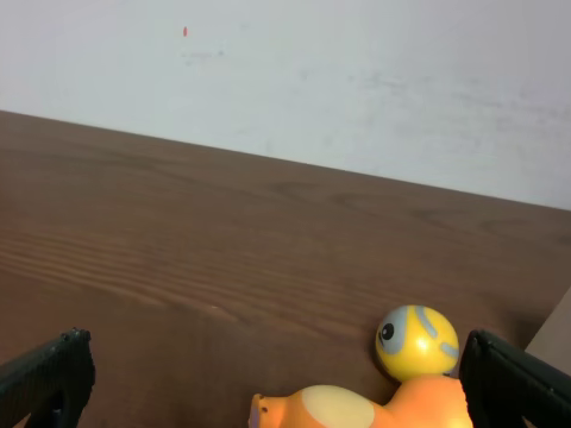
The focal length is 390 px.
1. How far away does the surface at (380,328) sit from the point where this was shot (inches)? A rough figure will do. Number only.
12
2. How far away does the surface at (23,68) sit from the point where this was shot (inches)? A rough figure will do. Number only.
23
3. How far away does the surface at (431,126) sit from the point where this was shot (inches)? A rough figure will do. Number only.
23
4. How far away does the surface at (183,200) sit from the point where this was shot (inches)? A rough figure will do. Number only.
19
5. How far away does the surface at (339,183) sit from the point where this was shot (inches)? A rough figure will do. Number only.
23
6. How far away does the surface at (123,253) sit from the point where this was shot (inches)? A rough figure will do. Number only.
15
